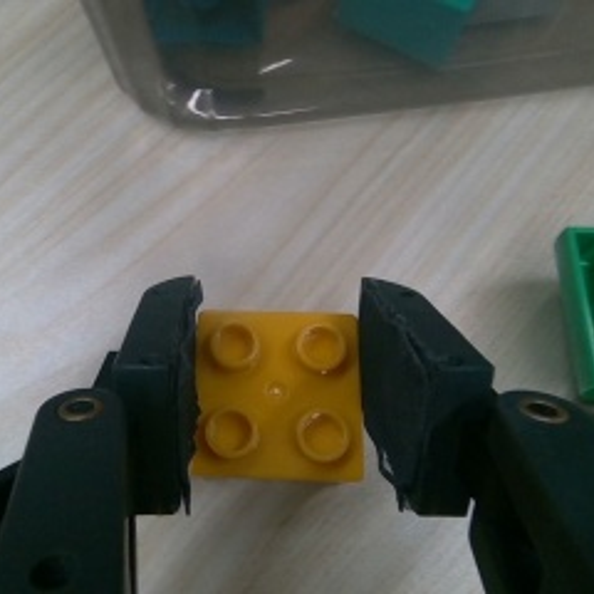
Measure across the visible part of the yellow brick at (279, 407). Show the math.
Physical size ~ 3.1 cm
Edge pixels: (276, 479), (283, 313)
Size in pixels = sqrt((283 - 276)**2 + (479 - 313)**2) = 166 px
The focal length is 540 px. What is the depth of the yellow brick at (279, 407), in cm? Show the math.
Distance = focal length * physical size / size in pixels = 540 * 3.1 / 166 = 10.1 cm
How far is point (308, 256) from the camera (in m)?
0.131
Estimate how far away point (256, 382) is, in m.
0.096
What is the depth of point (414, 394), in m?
0.076
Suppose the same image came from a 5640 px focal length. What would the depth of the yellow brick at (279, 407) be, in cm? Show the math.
Distance = focal length * physical size / size in pixels = 5640 * 3.1 / 166 = 105.3 cm
